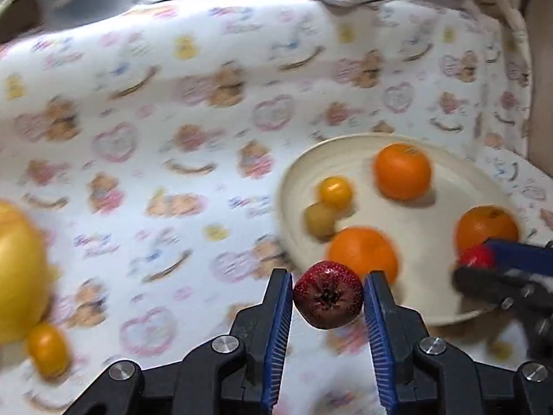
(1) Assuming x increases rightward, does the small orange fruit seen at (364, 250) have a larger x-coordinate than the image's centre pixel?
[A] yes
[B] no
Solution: [A]
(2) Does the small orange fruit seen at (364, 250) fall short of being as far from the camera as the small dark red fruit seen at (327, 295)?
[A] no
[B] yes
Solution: [A]
